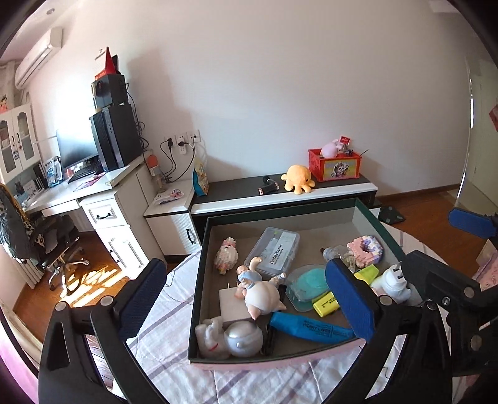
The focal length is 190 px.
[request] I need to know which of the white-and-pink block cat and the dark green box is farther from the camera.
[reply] The dark green box.
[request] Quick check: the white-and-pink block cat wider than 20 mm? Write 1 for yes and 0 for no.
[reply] 1
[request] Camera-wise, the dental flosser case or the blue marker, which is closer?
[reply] The blue marker.
